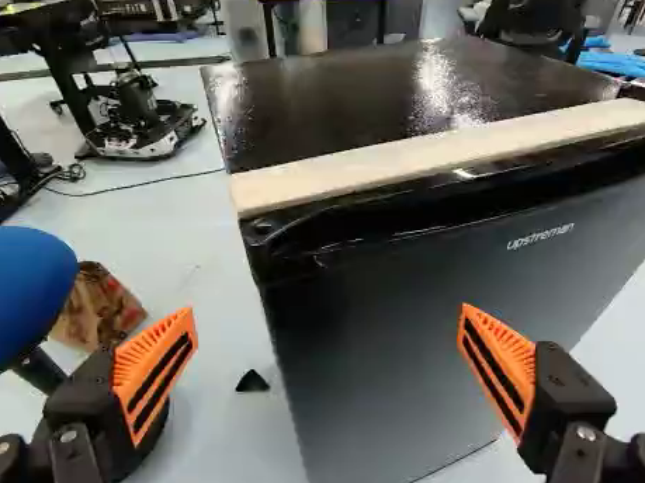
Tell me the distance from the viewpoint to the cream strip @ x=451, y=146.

Approx. 25.4 cm.

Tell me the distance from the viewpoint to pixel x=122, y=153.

Approx. 186.7 cm.

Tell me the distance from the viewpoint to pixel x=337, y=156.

Approx. 24.9 cm.

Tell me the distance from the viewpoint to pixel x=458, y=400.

Approx. 47.2 cm.

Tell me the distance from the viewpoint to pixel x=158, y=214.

Approx. 154.2 cm.

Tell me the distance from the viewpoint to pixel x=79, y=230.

Approx. 147.5 cm.

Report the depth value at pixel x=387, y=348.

Approx. 30.6 cm.

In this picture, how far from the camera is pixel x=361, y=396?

Approx. 35.4 cm.

